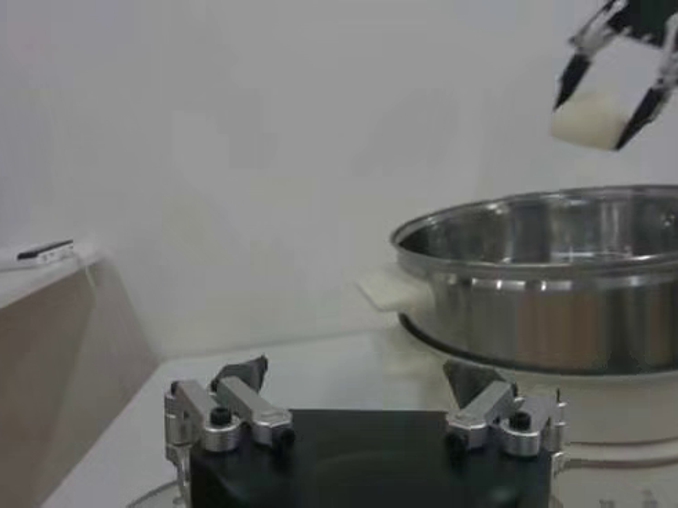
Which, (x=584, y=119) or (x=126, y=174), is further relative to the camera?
(x=126, y=174)

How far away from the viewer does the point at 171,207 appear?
2.350 feet

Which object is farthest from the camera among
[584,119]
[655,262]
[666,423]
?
[584,119]

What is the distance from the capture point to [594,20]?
409mm

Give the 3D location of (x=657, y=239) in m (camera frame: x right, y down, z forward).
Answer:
(0.306, -0.014, 0.431)

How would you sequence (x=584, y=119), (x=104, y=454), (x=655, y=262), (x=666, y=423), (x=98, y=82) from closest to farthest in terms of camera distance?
1. (x=655, y=262)
2. (x=666, y=423)
3. (x=584, y=119)
4. (x=104, y=454)
5. (x=98, y=82)

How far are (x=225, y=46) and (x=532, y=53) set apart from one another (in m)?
0.45

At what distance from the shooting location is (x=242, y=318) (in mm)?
756

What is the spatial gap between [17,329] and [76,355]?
10.7 cm

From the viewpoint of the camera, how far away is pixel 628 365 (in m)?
0.29

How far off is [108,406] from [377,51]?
2.452 ft

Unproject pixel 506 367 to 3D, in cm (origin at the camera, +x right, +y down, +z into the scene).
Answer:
(11.9, 8.1, 32.2)

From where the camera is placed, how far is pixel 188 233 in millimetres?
726

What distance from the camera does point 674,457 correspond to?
0.31 metres

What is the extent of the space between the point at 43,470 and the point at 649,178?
3.831ft

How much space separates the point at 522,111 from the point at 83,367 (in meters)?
0.84

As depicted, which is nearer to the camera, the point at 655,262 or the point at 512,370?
the point at 655,262

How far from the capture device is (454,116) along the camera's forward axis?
68.1 centimetres

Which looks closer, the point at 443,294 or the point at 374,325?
the point at 443,294

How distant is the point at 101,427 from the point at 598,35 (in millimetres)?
933

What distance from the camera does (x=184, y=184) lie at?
2.324 ft

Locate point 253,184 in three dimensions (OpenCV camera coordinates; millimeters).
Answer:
(-133, -108, 707)

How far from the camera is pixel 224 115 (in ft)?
2.25
